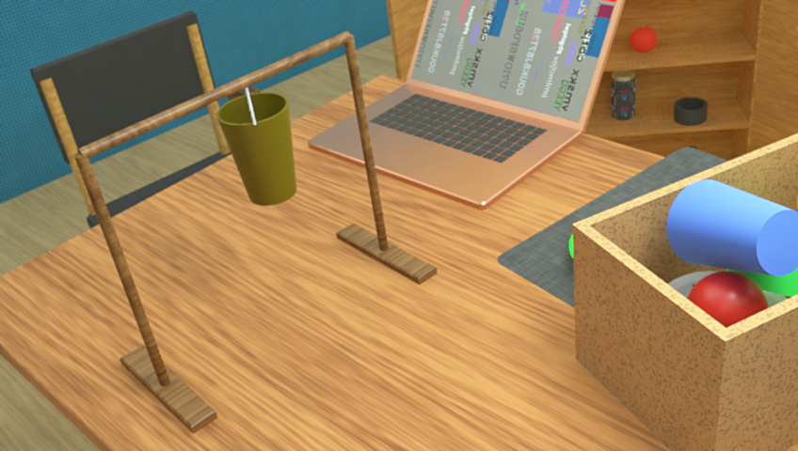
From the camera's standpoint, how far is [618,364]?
2.796 ft

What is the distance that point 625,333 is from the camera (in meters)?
0.820

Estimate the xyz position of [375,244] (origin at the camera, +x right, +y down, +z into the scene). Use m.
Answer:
(-0.030, 0.024, 1.137)

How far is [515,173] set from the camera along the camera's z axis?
4.063 feet

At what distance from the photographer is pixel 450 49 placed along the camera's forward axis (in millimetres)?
1477

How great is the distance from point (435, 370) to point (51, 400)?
441mm

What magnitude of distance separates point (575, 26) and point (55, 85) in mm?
1277

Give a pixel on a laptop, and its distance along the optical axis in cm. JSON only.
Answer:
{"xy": [486, 96], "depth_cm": 142.6}

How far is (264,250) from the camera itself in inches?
46.49

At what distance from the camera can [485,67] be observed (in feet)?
4.694

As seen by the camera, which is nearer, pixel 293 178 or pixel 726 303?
pixel 726 303

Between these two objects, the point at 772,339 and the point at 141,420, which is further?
the point at 141,420

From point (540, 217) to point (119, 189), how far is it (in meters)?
2.455

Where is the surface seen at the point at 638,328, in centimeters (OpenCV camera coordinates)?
(21.2, 9.1, 79.6)

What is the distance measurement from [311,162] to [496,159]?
287 millimetres

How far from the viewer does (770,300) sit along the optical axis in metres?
0.866

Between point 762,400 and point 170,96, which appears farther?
point 170,96

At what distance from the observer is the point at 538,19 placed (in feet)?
4.507
